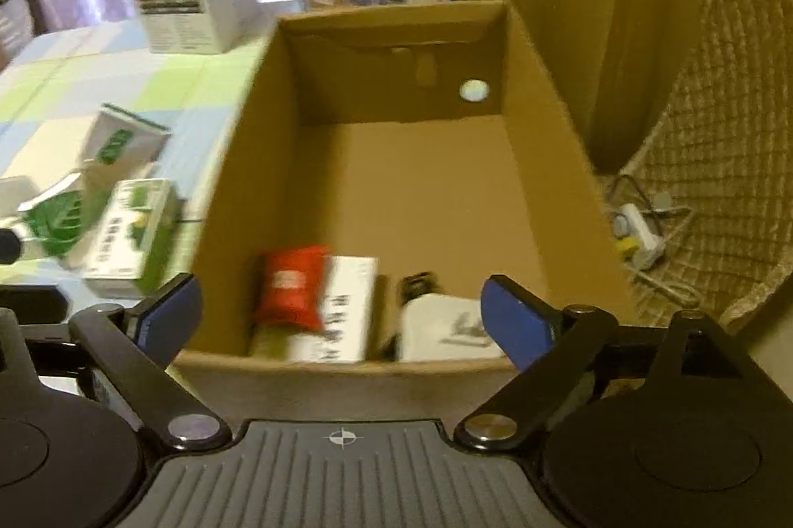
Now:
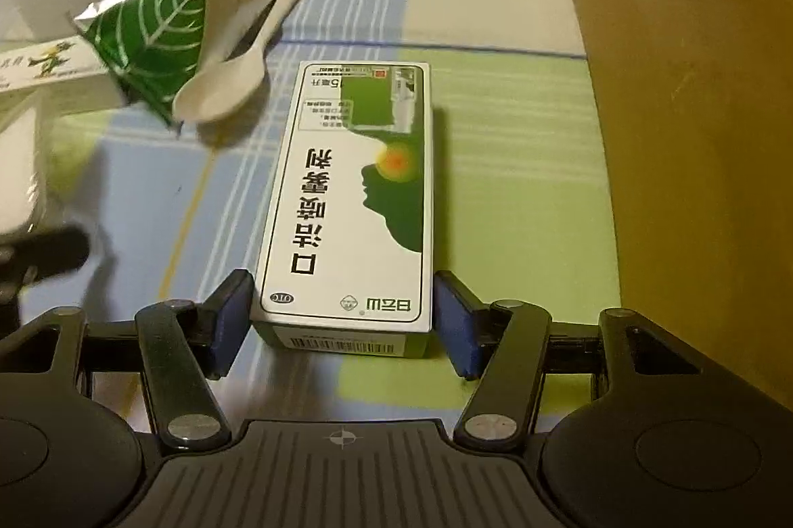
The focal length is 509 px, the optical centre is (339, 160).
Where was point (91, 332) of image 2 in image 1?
on the gripper
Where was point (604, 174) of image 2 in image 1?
hidden
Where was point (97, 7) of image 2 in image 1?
[29, 203]
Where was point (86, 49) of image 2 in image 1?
[26, 225]
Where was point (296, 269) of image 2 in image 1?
hidden
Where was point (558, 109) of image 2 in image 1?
hidden
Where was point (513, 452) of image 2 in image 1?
on the gripper
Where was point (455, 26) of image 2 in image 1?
hidden
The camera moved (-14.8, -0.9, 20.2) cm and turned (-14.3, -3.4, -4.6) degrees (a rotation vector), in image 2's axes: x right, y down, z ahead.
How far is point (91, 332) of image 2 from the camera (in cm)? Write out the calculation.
Match in image 1: it moves with the camera, so can't triangulate
Estimated depth ≈ 8.2 cm
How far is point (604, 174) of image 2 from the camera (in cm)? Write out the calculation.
Match in image 1: hidden, so can't triangulate
Estimated depth ≈ 20.0 cm
